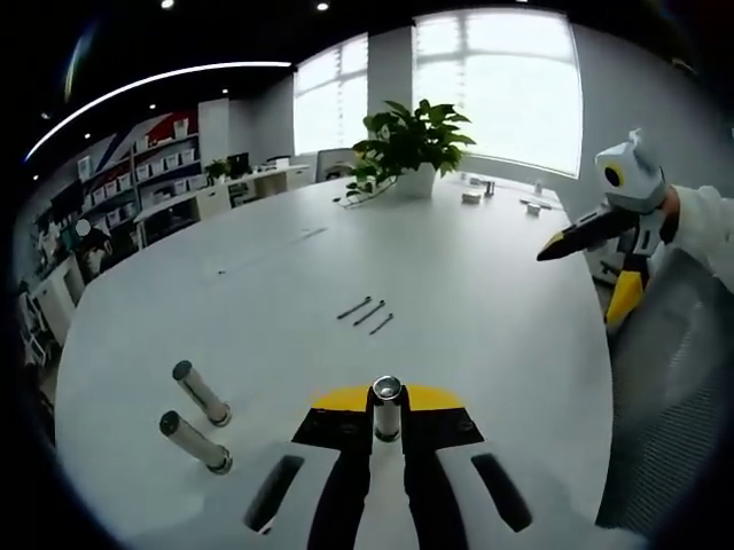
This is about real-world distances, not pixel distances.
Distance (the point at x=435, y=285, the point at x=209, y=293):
349 millimeters
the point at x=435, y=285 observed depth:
330 millimeters
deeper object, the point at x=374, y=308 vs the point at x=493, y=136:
the point at x=493, y=136
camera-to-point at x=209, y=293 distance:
314 millimeters
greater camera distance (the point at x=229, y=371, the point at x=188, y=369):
the point at x=229, y=371
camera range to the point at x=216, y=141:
3448 millimeters
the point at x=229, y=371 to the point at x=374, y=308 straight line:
180 millimeters
